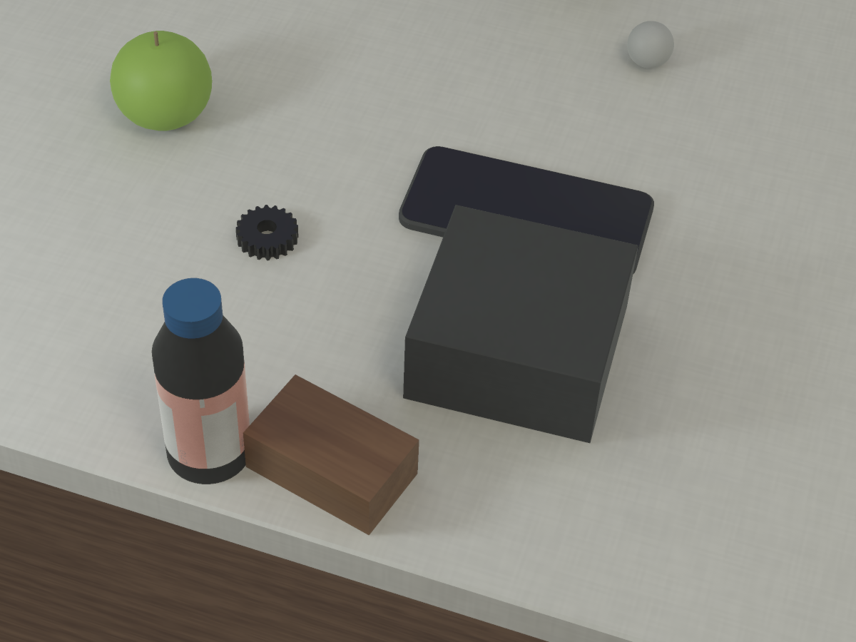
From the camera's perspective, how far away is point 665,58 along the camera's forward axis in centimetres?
115.9

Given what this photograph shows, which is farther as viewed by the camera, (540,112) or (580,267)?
(540,112)

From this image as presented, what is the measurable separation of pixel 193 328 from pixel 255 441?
97mm

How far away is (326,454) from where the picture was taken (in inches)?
35.70

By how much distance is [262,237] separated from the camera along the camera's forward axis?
41.01 inches

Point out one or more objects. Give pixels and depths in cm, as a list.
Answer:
- phone (521, 197): 107.5 cm
- bottle (200, 384): 86.3 cm

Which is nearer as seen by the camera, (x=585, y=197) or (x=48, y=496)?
(x=585, y=197)

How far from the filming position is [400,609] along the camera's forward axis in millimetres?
1887

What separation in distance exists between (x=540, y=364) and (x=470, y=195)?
0.620 feet

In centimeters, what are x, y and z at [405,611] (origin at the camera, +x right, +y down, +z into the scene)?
(-2.5, 33.0, 188.6)

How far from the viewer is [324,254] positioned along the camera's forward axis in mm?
1048

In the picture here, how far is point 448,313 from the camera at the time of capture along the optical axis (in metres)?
0.94

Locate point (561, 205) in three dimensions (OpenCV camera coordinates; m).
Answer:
(0.086, -0.074, 1.071)

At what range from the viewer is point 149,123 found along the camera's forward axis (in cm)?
108.9

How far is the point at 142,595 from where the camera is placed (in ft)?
6.20

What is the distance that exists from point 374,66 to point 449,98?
61 mm

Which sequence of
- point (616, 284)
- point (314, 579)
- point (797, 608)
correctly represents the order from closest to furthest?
point (797, 608)
point (616, 284)
point (314, 579)

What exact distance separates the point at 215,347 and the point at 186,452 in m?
0.08
